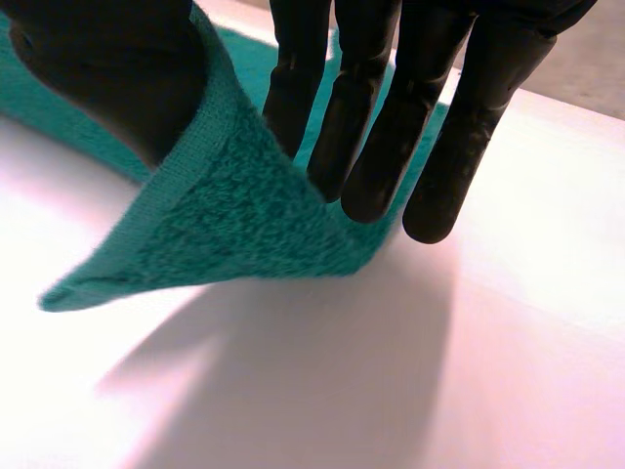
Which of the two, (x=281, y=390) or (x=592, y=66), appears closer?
(x=281, y=390)

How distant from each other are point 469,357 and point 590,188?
0.847ft

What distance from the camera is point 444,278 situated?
25.6 cm

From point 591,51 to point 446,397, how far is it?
0.592 m

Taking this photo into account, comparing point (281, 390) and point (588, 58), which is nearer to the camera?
point (281, 390)

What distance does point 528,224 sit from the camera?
30.8 cm

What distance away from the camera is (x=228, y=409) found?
0.184 meters

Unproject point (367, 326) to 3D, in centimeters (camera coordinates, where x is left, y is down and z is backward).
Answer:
(-3.4, 5.5, -22.4)

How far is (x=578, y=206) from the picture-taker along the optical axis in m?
0.336

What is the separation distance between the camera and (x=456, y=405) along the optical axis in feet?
0.649

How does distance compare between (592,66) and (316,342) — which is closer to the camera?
(316,342)

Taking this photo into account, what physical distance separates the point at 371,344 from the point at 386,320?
1.9cm

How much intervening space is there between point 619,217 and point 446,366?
0.246 m

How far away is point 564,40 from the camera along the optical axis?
55.1cm

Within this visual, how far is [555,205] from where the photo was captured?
333 mm

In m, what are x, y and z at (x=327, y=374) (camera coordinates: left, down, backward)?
(-0.010, 0.075, -0.202)

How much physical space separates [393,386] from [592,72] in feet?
1.982

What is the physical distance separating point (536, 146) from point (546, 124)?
0.087 meters

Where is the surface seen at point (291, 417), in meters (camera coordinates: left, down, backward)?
(0.009, 0.090, -0.186)

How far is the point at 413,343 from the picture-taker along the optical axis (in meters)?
0.219

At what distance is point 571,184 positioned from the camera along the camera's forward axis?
1.196 ft
